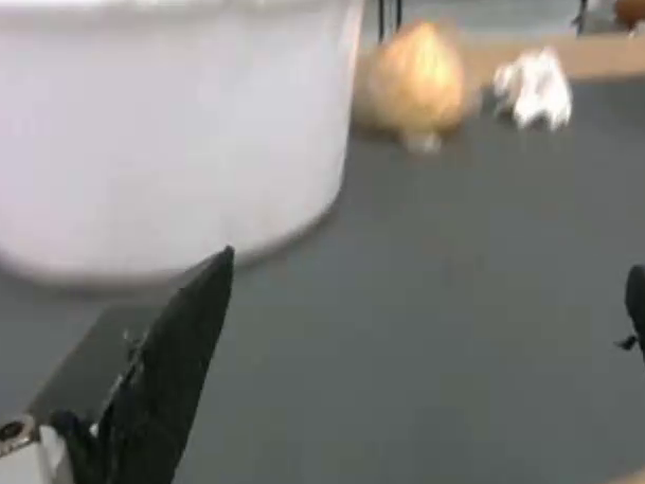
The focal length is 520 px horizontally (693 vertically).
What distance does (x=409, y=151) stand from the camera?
0.351 metres

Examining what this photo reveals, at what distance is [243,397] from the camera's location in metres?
0.171

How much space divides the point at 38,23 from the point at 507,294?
184 millimetres

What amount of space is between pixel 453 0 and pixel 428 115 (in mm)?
2774

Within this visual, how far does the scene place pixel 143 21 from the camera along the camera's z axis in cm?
18.0

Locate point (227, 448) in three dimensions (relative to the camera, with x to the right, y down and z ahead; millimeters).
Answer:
(-28, 46, 154)

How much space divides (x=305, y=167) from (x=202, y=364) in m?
0.135

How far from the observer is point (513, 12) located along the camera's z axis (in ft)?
9.708

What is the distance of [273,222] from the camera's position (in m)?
0.237

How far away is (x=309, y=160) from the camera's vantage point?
24.2 centimetres

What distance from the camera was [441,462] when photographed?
5.70 inches

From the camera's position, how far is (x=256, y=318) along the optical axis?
0.206 meters

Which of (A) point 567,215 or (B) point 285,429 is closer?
(B) point 285,429

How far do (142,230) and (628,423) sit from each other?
18.5 centimetres

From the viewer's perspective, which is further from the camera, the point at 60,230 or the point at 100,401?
the point at 60,230

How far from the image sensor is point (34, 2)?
0.570 feet

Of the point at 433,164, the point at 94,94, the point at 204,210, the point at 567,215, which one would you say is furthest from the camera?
the point at 433,164

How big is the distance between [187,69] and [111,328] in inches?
4.32

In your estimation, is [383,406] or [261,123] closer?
[383,406]

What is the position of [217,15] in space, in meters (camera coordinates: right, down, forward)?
(-0.035, -0.059, 0.187)

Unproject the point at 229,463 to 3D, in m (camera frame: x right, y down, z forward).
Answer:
(-0.026, 0.048, 0.150)

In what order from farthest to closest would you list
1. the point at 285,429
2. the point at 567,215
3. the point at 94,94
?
the point at 567,215, the point at 94,94, the point at 285,429

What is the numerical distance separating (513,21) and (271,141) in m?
3.132
